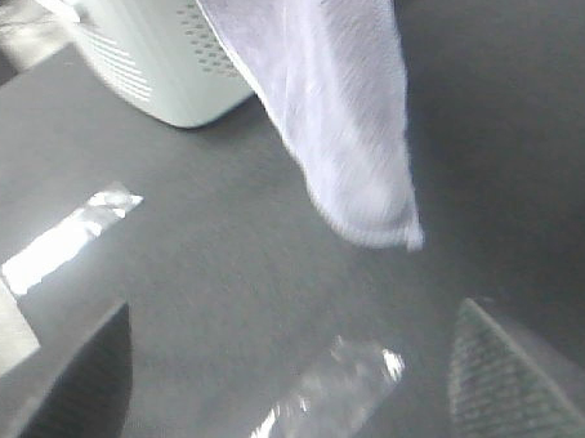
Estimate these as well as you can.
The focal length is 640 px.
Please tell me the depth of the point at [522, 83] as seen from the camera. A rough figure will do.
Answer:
~52 cm
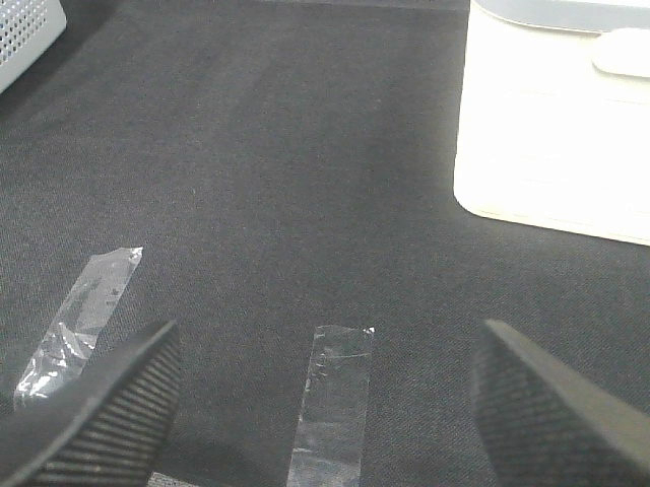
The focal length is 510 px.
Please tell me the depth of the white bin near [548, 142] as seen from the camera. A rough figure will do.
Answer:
~37 cm
